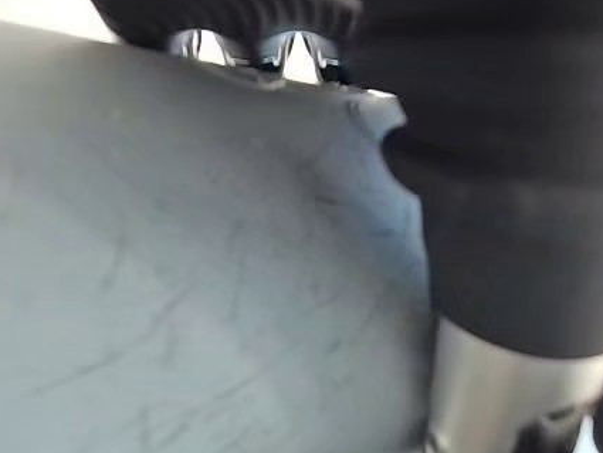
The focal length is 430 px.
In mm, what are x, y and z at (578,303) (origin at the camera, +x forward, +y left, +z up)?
(56, -38, -10)

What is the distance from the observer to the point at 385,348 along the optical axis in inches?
3.00

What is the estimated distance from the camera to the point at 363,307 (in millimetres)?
75

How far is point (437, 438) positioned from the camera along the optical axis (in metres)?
0.078

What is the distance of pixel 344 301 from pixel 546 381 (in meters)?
0.034

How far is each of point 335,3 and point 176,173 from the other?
36mm

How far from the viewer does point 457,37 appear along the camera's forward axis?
4.8cm

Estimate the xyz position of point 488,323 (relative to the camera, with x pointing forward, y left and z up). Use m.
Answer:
(0.063, -0.028, -0.014)

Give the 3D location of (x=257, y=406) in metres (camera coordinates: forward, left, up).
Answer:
(0.072, 0.007, -0.030)

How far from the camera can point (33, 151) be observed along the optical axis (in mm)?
66

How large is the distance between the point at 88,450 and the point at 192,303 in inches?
1.03

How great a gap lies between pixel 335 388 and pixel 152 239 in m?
0.040

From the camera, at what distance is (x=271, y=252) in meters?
0.072

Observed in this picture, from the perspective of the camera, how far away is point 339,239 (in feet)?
0.248

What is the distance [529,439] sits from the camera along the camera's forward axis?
0.069m

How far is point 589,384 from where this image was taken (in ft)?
0.210

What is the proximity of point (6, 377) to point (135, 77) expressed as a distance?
1.92 inches
